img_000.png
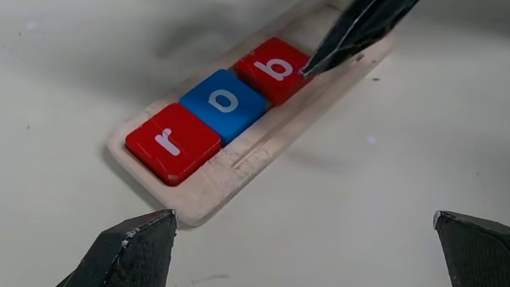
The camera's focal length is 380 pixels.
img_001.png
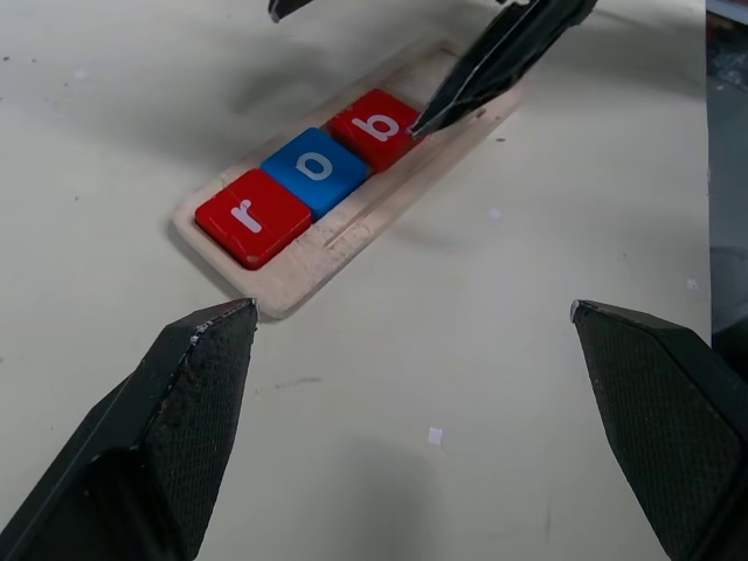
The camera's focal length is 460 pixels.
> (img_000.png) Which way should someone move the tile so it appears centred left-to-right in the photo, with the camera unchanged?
Right.
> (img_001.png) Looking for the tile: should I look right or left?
Left.
